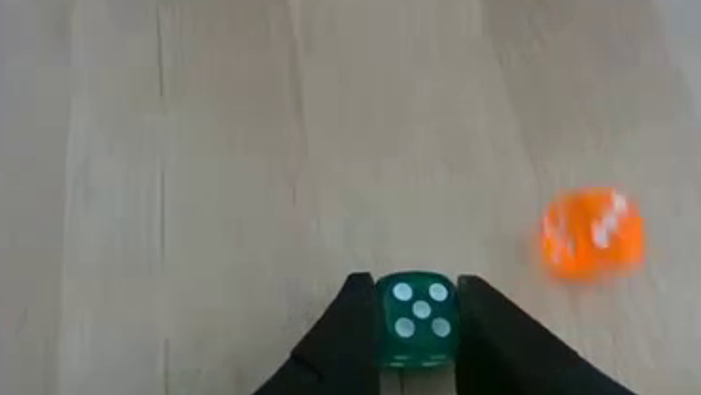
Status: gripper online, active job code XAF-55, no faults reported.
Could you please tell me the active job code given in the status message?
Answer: XAF-55.
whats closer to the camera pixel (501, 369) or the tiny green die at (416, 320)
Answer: Pixel (501, 369)
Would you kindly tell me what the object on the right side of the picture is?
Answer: It is an orange die with white markings.
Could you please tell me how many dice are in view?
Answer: Two dice.
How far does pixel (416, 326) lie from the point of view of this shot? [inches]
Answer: 3.9 in
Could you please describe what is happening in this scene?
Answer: A dark gripper is holding a green die with white dots between its two fingers. An orange die, somewhat blurred, lies off to the right. The surface beneath them is pale and looks like wood.
